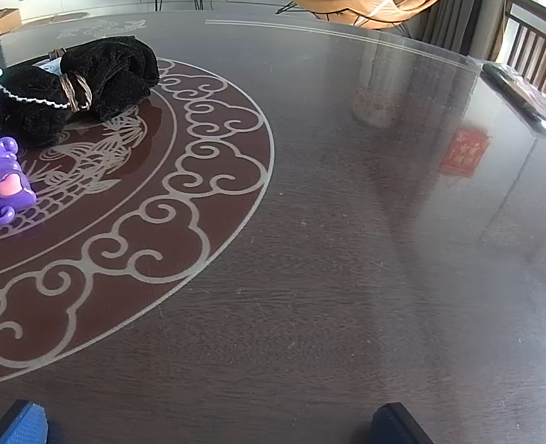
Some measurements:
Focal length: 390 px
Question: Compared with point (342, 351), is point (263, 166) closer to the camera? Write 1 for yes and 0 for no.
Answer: 0

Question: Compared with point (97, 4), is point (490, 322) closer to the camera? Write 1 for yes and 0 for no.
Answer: 1

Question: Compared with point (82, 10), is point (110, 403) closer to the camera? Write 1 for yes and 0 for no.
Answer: 1

